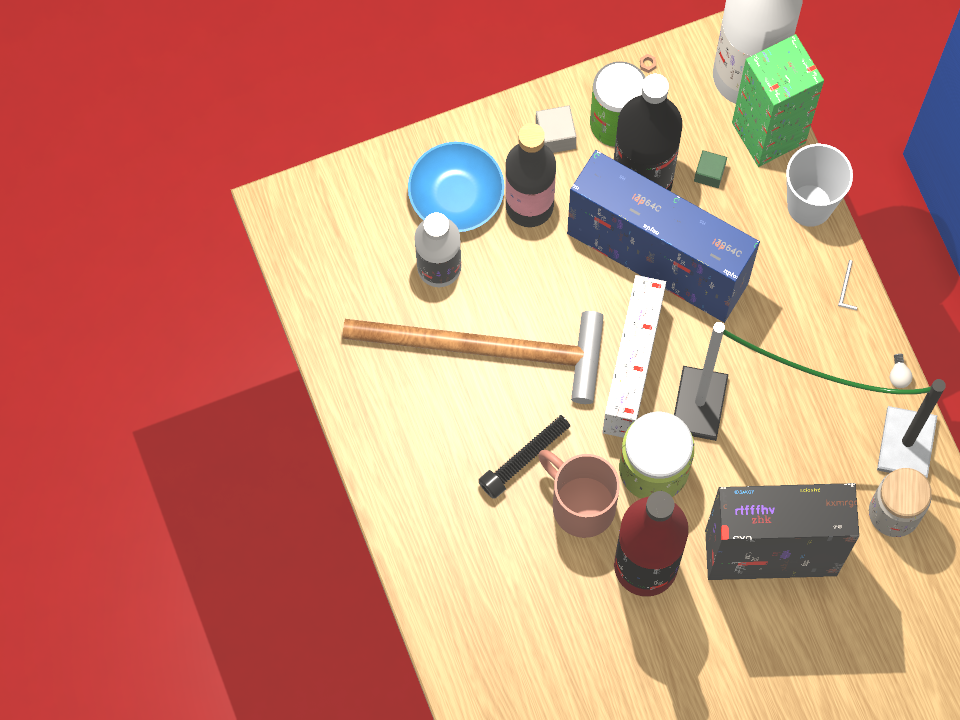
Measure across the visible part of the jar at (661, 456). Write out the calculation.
Physical span ≈ 8.2 cm
Opposite edges: (621, 450), (691, 461)
Span in pixels = √((691 − 621)² + (461 − 450)²) = 71 px
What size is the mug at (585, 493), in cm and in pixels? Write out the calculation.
Physical span ≈ 10.0 cm
Opposite edges: (575, 456), (596, 535)
Span in pixels = √((596 − 575)² + (535 − 456)²) = 82 px
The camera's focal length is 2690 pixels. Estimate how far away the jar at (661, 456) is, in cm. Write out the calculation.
Distance from the camera = focal length × physical span / span in pixels = 2690 × 8.2 / 71 = 310.7 cm
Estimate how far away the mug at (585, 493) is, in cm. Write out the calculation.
Distance from the camera = focal length × physical span / span in pixels = 2690 × 10.0 / 82 = 328.0 cm
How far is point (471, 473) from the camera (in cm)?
321.9
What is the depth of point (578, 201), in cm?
317.7
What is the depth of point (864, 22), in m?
4.349
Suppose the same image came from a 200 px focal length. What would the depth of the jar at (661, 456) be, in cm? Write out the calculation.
Distance from the camera = focal length × physical span / span in pixels = 200 × 8.2 / 71 = 23.1 cm
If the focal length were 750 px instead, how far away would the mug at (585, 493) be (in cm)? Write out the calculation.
Distance from the camera = focal length × physical span / span in pixels = 750 × 10.0 / 82 = 91.5 cm
